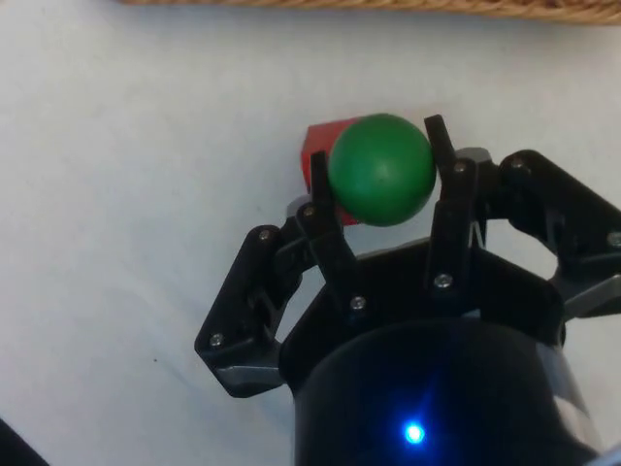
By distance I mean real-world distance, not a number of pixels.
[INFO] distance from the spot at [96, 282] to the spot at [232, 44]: 21.1cm
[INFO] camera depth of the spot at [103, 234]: 42.4cm
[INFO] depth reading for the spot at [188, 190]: 39.9cm
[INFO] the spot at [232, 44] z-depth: 34.8cm
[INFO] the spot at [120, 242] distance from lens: 42.6cm
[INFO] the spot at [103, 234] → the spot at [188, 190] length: 7.6cm
